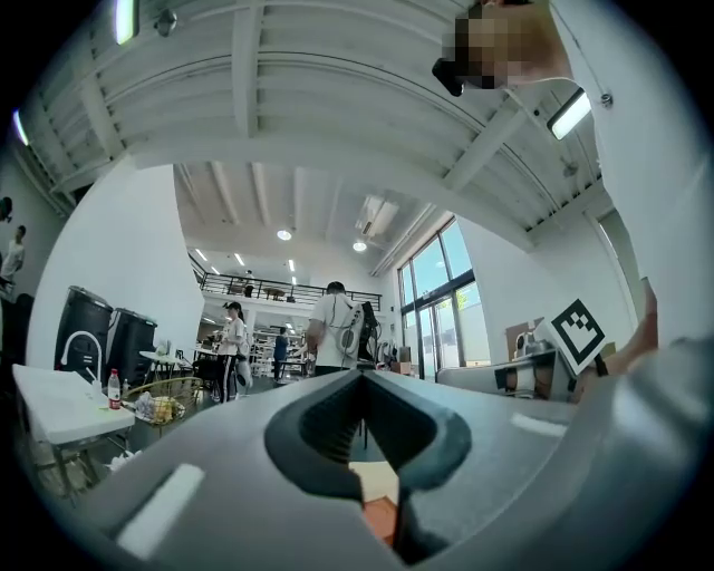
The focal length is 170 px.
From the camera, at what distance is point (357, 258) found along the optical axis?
24.179ft

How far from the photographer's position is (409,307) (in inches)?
226.32

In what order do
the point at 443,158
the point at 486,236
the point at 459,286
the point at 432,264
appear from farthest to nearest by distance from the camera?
the point at 432,264 → the point at 459,286 → the point at 486,236 → the point at 443,158

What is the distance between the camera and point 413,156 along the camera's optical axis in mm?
1275

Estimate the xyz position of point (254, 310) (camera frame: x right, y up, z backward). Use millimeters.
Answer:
(-3736, -839, -5340)

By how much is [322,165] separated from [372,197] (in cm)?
378.4

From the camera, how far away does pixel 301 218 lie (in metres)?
6.07

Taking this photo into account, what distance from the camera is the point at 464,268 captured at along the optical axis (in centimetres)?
375.8

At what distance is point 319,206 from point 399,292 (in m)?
4.39

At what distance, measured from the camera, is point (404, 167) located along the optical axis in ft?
4.24

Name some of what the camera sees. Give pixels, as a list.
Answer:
- tray (379, 516)

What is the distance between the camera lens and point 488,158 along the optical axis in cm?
101.6

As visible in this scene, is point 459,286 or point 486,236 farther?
point 459,286

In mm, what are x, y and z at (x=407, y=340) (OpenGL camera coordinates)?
(1634, -1897, -5659)

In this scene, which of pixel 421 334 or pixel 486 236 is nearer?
pixel 486 236

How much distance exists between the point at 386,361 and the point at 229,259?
7.57 metres

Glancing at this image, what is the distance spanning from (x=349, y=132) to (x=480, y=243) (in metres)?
3.20

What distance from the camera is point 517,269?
223.0 cm
